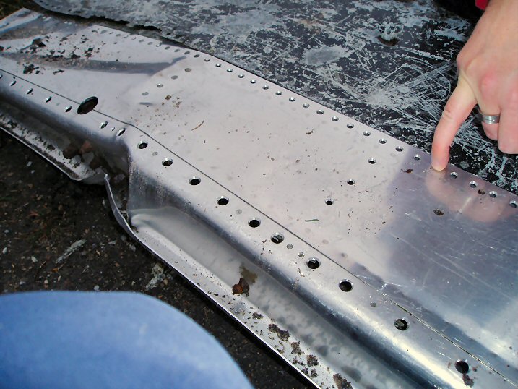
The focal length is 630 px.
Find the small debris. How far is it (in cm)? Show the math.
Pixel: (70, 251)
Edges: (55, 263), (84, 239)
Span in the image = sqrt((84 - 55)^2 + (263 - 239)^2) = 38 px
Physical span ≈ 4.0 cm
Distance from the camera = focal length * physical span / span in the image = 630 * 4.0 / 38 = 66.3 cm
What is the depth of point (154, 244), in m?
0.56
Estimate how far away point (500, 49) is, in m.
0.48
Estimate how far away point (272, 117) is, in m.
0.60
